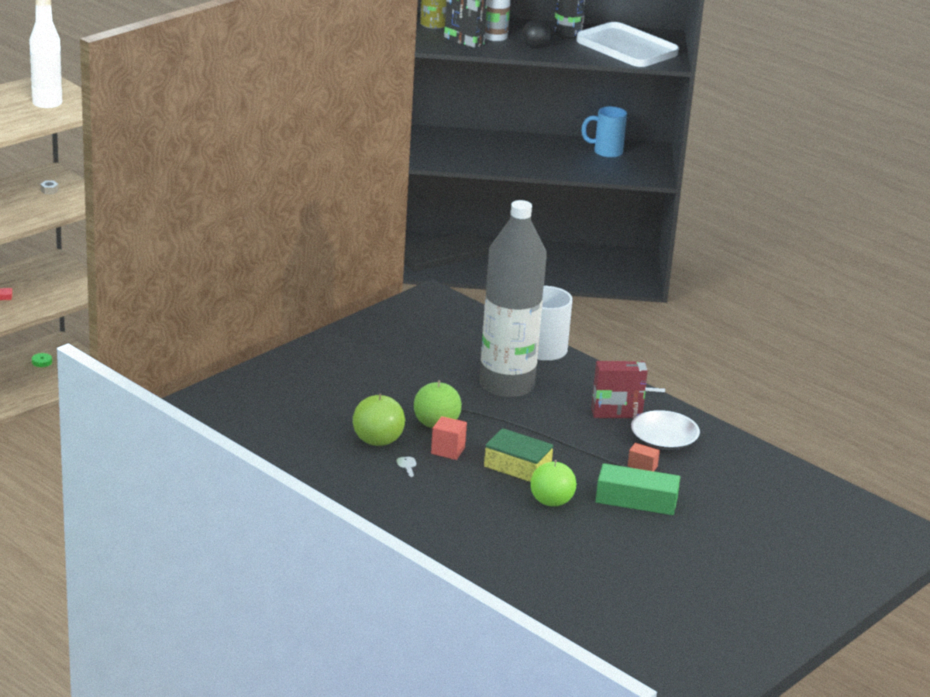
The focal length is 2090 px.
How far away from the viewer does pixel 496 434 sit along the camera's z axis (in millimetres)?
3087

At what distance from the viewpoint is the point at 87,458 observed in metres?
3.049

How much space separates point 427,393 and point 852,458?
1.692 metres

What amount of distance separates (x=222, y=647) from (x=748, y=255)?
2.736 m

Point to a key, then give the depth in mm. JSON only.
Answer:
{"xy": [407, 465], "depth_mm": 3067}

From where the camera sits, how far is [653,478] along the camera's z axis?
3008 millimetres

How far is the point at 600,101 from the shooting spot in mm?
5177

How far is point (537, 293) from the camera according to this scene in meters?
3.192

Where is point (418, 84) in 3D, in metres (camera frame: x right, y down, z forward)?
(-0.114, -0.654, 5.174)

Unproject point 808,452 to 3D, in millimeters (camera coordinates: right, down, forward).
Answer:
(752, 228, 4567)

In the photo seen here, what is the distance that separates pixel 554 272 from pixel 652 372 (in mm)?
507

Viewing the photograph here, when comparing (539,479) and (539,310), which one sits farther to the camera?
(539,310)

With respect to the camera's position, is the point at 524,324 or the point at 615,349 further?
the point at 615,349

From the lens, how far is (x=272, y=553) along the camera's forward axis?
280.8 centimetres

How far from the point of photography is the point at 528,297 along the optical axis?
10.440 feet

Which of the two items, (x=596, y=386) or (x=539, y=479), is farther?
(x=596, y=386)

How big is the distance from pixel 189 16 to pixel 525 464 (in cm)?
81.7

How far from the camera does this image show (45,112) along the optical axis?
430.3cm
